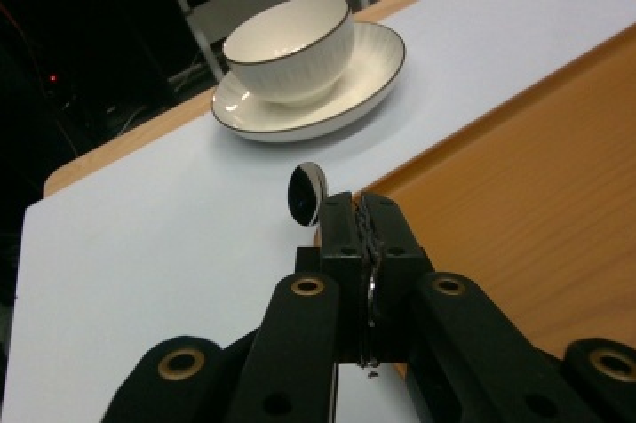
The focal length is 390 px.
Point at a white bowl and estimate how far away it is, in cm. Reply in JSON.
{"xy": [286, 71], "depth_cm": 29.9}
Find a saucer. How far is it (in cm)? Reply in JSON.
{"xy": [260, 118], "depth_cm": 35.8}
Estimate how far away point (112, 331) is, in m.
0.254
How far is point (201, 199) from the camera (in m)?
0.320
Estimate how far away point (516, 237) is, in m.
0.217
